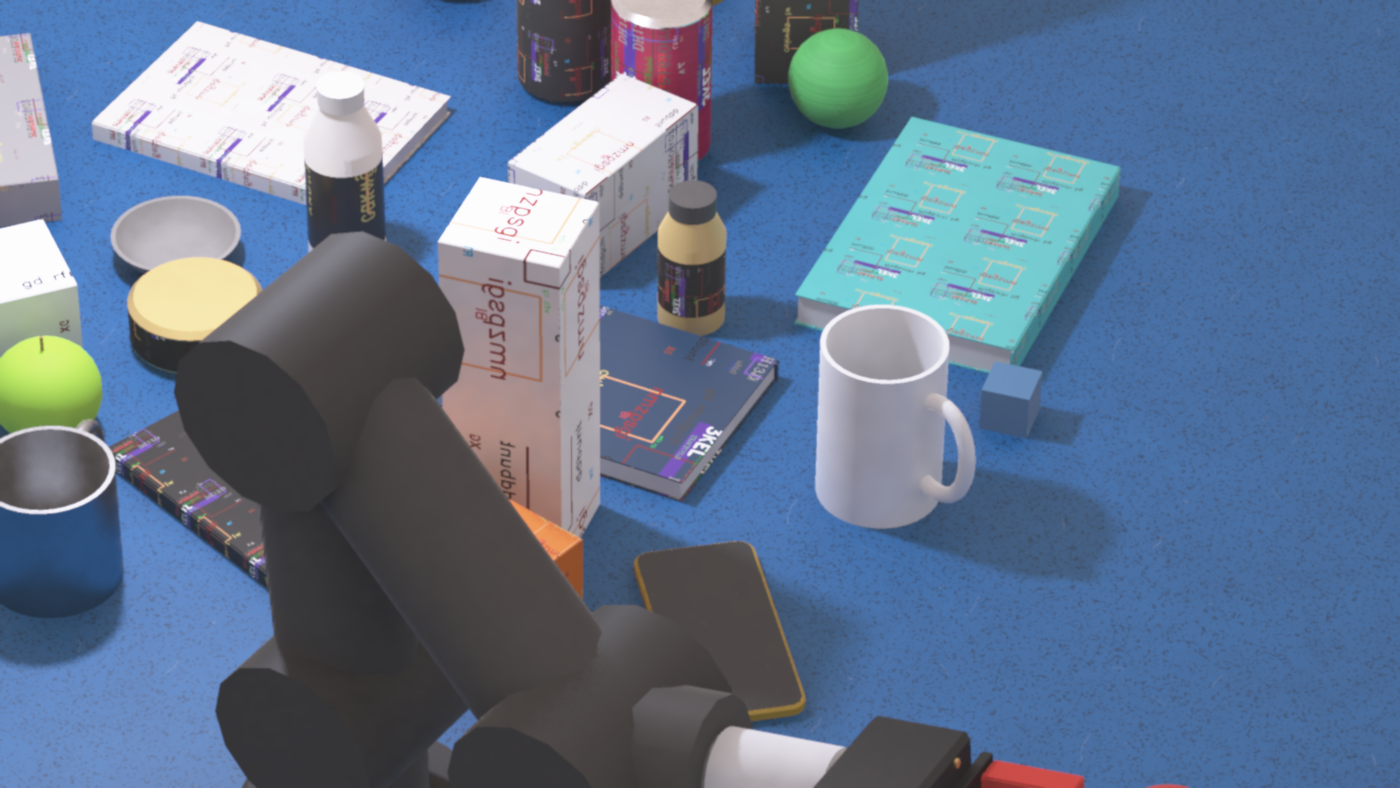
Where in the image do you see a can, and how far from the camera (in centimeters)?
(184, 306), 288.5 centimeters

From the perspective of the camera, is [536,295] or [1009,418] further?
[1009,418]

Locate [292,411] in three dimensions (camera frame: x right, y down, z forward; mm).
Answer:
(-203, 9, 2299)

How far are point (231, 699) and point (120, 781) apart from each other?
0.169m

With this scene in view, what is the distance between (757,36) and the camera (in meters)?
3.124

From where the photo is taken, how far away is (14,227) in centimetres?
289.1

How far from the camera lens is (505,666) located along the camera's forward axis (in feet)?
7.530

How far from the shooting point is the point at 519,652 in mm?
2294

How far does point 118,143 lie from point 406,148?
192mm

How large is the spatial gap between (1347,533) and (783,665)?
0.367 meters

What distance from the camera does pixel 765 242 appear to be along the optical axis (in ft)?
9.858

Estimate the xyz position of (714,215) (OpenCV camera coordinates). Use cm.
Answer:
(0.9, -11.1, 288.5)

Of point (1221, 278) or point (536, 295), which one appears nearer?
point (536, 295)

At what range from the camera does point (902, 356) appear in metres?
2.787

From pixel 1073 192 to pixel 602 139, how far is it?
0.312 metres

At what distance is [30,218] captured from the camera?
9.866 feet

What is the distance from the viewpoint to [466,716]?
2.643 meters
